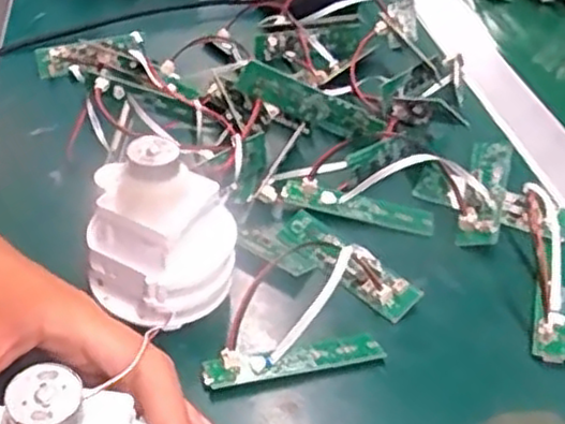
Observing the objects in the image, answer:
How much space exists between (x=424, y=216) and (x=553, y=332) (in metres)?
0.098

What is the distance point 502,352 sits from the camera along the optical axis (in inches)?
14.72

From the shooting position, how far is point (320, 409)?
33.6 centimetres

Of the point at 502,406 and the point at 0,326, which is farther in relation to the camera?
the point at 502,406

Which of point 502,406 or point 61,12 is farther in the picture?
point 61,12

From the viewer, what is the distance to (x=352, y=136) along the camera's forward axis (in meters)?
0.495

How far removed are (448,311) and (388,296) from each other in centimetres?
3.2

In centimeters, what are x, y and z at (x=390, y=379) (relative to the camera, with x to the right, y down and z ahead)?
(4.8, 7.6, 35.7)

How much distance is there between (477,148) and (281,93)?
4.79 inches

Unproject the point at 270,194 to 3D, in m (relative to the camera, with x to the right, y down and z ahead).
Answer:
(-0.008, -0.010, 0.440)

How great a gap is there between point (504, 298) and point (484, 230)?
42 mm

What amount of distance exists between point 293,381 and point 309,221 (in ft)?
0.347

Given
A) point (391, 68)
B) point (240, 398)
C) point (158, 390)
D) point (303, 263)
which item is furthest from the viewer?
point (391, 68)

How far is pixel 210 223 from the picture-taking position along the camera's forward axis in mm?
378

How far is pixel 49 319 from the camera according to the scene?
0.922 feet

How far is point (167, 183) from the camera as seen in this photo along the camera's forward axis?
33.8 cm

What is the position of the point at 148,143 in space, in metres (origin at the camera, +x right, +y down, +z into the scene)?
(-0.061, -0.031, 0.336)

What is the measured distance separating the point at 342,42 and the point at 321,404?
33.1 centimetres

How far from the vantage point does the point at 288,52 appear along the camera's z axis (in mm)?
576

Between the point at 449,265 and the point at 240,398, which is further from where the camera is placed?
the point at 449,265

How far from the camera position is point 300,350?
14.13 inches

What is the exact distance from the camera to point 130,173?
1.114 ft

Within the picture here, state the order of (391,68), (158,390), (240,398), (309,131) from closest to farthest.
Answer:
(158,390)
(240,398)
(309,131)
(391,68)
